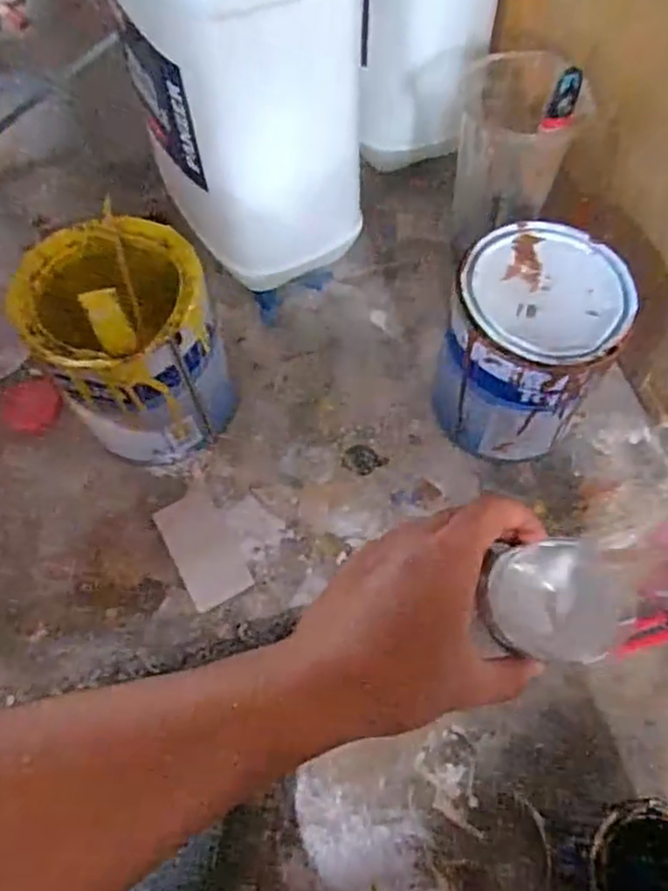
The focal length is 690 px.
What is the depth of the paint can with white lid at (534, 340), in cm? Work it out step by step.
Edge pixels: (580, 230), (465, 451)
Actual span ≈ 16.9 cm
Apparent span = √((580 − 465)² + (451 − 230)²) = 249 px
Depth = focal length × actual span / apparent span = 690 × 16.9 / 249 = 46.8 cm
